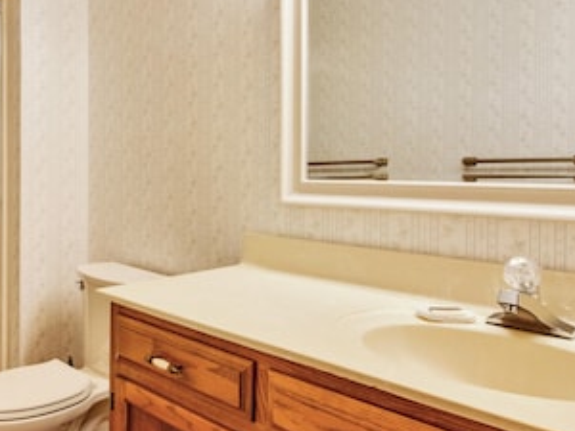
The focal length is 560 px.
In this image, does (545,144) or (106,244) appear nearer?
(545,144)

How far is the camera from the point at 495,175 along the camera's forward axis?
1.35 metres

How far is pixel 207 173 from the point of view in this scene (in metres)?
1.91

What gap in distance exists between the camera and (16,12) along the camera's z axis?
2.13 m

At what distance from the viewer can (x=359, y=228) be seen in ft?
5.12

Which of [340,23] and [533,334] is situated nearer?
[533,334]

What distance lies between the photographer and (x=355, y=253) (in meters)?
1.53

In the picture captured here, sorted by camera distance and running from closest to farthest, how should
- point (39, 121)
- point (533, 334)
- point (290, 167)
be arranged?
point (533, 334) < point (290, 167) < point (39, 121)

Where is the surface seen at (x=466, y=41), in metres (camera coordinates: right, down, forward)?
(0.41, -0.41, 1.38)

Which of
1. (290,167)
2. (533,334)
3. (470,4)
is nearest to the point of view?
(533,334)

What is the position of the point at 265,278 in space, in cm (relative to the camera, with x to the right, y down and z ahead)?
(-7, 17, 159)

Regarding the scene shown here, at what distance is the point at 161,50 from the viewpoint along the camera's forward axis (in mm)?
2015

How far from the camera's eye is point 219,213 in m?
1.88

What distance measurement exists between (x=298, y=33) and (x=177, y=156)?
2.13 feet

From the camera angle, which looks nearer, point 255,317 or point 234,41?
point 255,317

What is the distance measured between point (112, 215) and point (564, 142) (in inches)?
65.7

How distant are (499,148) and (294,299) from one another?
58cm

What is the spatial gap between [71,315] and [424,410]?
191cm

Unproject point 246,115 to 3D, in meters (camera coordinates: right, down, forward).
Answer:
(-0.14, -0.32, 1.78)

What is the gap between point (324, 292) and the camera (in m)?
1.46

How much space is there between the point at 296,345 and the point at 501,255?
0.56m

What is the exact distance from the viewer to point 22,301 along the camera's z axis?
7.26 feet

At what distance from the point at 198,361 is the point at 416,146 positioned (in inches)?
29.5
